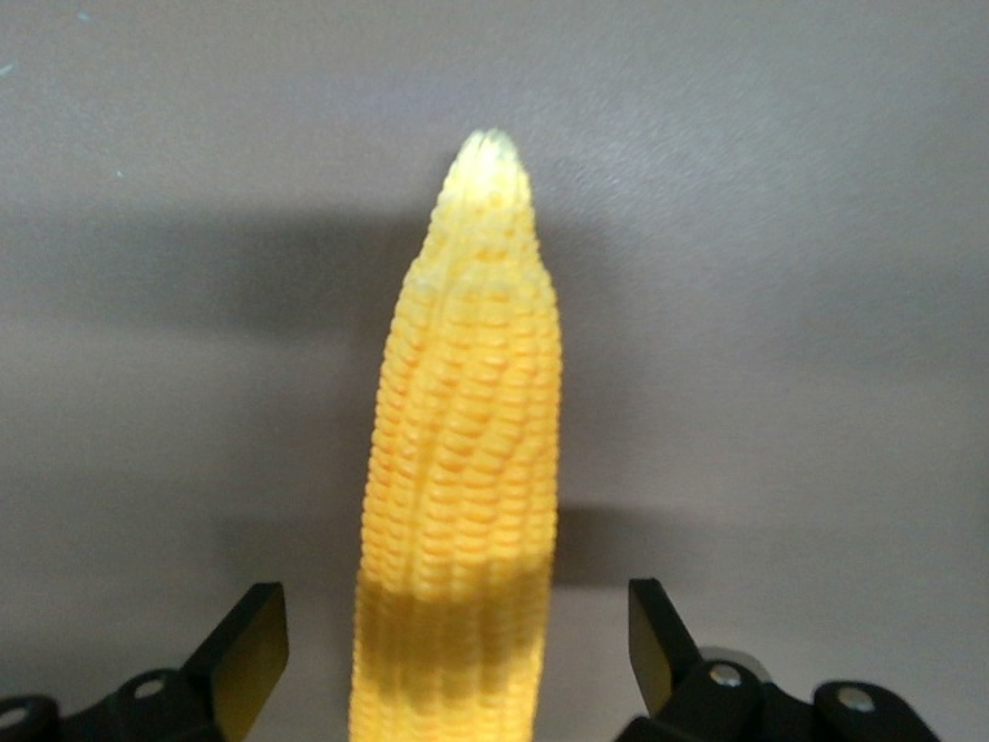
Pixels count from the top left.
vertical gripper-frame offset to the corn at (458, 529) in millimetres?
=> 31 up
